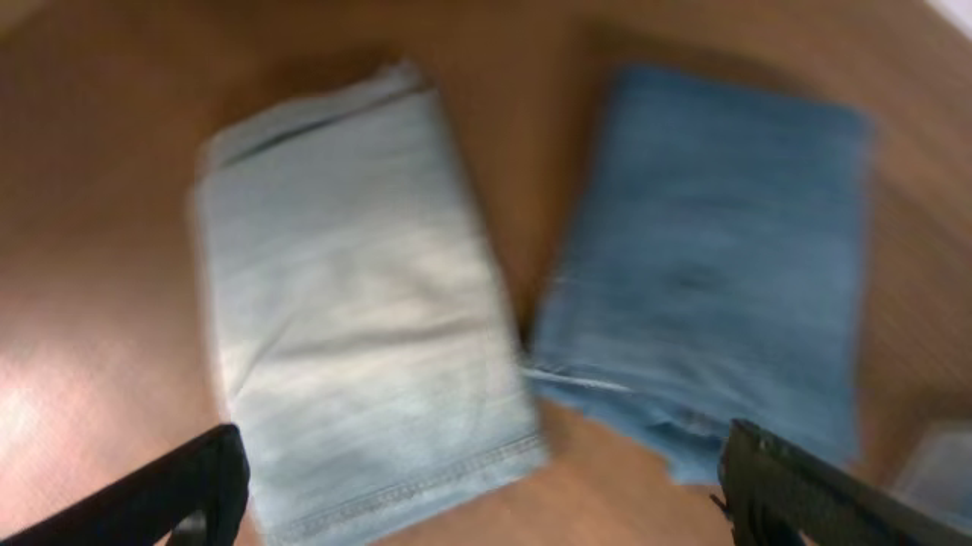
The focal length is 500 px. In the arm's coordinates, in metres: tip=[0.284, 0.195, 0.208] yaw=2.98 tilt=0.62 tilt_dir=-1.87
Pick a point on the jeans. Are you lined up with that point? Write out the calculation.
Jeans: pixel (366, 351)
Going straight down, the gripper lands at: (454, 384)
Gap right in the picture ≈ -0.048 m
Gap up in the picture ≈ 0.017 m
Picture right, in the arm's axes = (cos(yaw), sin(yaw)) = (cos(2.98), sin(2.98)) = (-0.987, 0.161)
Picture up, in the arm's axes = (-sin(yaw), cos(yaw)) = (-0.161, -0.987)
Move = gap right · picture right + gap up · picture up = -0.048 · (-0.987, 0.161) + 0.017 · (-0.161, -0.987) = (0.045, -0.025) m
Goal = tip + move = (0.284, 0.195) + (0.045, -0.025) = (0.329, 0.170) m
Length of the move = √(0.045² + (-0.025)²) = 0.051 m
Lined up (within 0.02 m)? 0.051 ≥ 0.02, so no
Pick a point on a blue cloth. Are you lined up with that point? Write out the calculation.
Blue cloth: pixel (696, 328)
Going straight down, the gripper lands at: (454, 384)
Gap right in the picture ≈ 0.133 m
Gap up in the picture ≈ 0.032 m
Picture right, in the arm's axes = (cos(yaw), sin(yaw)) = (cos(2.98), sin(2.98)) = (-0.987, 0.161)
Picture up, in the arm's axes = (-sin(yaw), cos(yaw)) = (-0.161, -0.987)
Move = gap right · picture right + gap up · picture up = 0.133 · (-0.987, 0.161) + 0.032 · (-0.161, -0.987) = (-0.136, -0.010) m
Goal = tip + move = (0.284, 0.195) + (-0.136, -0.010) = (0.148, 0.185) m
Length of the move = √((-0.136)² + (-0.010)²) = 0.136 m
Lined up (within 0.02 m)? 0.136 ≥ 0.02, so no
